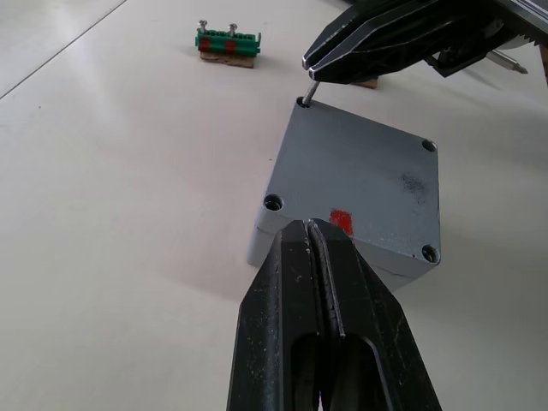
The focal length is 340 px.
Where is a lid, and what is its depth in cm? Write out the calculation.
Location: (356, 184)
Opposite edges: (279, 153), (438, 206)
Size in the image = sqrt((438 - 279)**2 + (206 - 153)**2) = 168 px
Actual size ~ 7.5 cm
Depth = focal length * actual size / size in the image = 340 * 7.5 / 168 = 15.2 cm
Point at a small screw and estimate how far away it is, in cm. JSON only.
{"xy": [308, 92], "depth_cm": 16.1}
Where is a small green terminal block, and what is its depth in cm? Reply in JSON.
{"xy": [226, 43], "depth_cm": 25.4}
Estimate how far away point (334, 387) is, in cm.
6.1
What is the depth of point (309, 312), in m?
0.060
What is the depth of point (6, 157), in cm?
18.4
